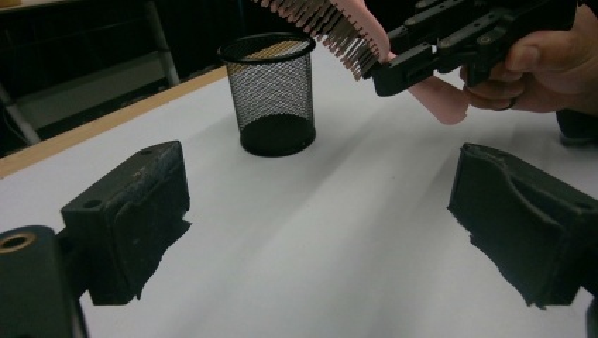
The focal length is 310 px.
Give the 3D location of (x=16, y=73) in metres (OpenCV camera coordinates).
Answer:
(-1.198, -0.405, 1.288)

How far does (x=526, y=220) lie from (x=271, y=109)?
9.33 inches

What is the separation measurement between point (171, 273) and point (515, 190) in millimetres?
203

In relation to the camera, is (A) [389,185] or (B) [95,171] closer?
(A) [389,185]

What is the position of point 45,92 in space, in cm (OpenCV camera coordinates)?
(-115.6, -35.2, 138.5)

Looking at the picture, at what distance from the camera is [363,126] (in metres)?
0.352

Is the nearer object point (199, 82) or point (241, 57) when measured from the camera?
point (241, 57)

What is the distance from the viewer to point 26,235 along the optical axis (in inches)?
2.45

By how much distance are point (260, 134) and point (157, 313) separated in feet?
0.577

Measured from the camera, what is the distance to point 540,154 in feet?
0.935

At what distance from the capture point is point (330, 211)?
244mm

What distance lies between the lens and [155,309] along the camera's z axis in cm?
18.6

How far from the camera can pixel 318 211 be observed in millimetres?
245

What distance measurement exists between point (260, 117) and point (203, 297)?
0.165 metres

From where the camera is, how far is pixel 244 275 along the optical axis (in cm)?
20.1

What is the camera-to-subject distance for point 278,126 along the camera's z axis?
0.294 m

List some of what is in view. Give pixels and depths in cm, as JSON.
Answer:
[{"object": "cup", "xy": [272, 90], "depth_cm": 27.2}, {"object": "white table", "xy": [318, 238], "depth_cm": 22.3}]

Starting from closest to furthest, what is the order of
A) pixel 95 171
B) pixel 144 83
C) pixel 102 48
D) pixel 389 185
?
pixel 389 185
pixel 95 171
pixel 102 48
pixel 144 83
